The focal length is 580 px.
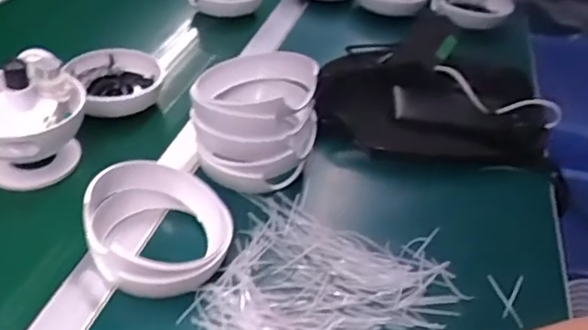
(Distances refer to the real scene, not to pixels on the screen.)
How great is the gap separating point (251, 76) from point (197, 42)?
27.8 centimetres

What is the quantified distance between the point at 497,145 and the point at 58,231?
722 millimetres

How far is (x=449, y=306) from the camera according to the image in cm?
48.8

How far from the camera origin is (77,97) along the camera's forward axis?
1.841 ft

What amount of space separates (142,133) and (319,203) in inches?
9.75

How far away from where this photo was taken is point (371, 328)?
460mm

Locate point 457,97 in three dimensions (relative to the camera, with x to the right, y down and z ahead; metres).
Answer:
(0.192, -0.080, 0.705)

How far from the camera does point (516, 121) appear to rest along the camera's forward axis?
689 mm

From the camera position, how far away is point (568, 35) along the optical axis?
1395mm

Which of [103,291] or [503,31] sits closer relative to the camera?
[103,291]

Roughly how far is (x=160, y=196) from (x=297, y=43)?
457 millimetres

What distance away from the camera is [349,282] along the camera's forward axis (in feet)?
1.62

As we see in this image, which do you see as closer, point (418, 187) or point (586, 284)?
point (418, 187)

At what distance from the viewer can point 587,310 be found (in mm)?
1006

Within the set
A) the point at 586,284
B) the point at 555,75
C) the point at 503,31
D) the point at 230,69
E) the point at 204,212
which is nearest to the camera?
the point at 204,212

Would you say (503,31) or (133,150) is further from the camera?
(503,31)

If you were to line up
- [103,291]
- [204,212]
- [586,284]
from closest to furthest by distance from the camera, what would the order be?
[103,291] → [204,212] → [586,284]

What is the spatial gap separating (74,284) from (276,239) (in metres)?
0.18

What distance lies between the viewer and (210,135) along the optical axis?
53.8cm

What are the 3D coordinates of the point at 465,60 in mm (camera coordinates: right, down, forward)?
(227, -140, 796)

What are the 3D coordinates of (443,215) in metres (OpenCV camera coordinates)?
(0.144, 0.049, 0.586)

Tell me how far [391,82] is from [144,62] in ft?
1.00

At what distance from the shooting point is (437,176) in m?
0.64
